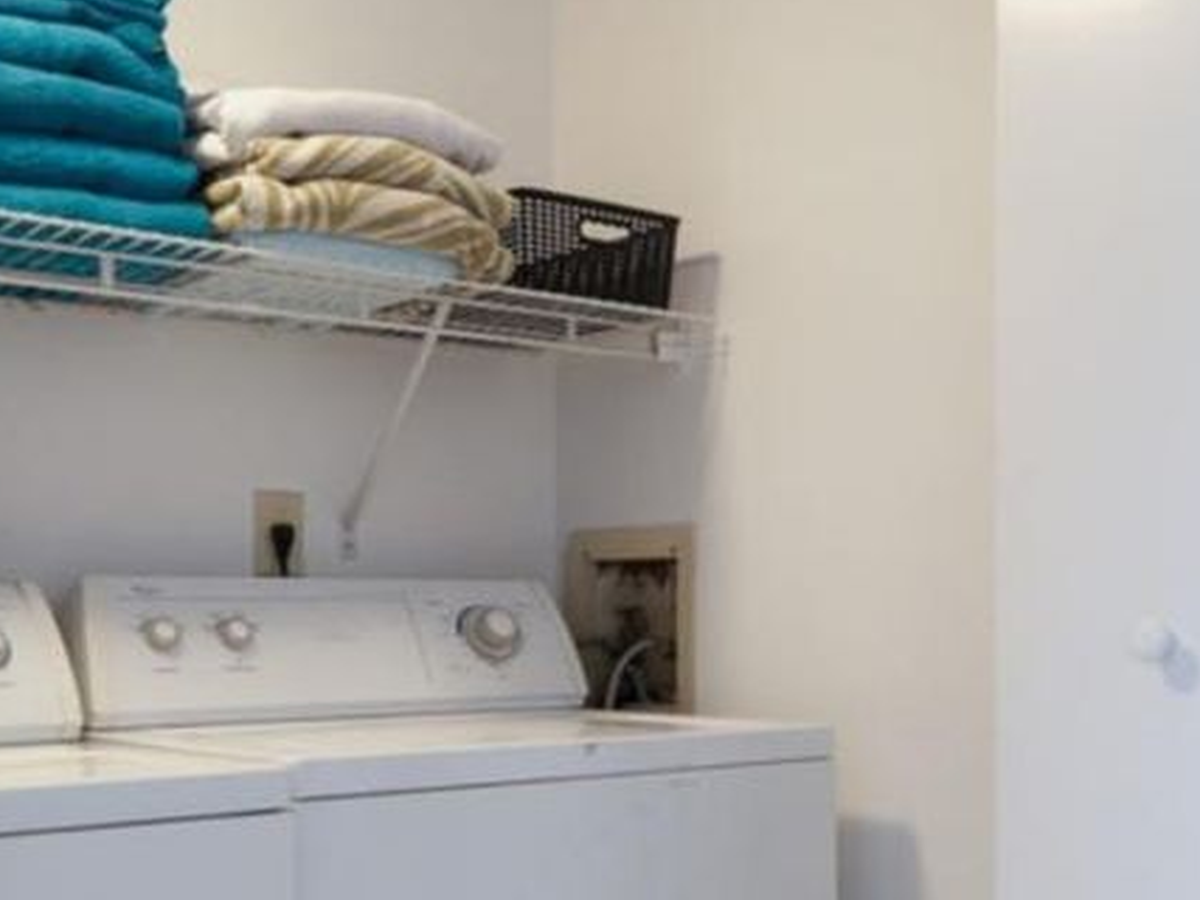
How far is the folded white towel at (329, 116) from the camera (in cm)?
170.3
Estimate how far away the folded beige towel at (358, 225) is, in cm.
169.3
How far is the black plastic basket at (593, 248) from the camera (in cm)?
208.4
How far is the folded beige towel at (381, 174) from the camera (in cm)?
171.1
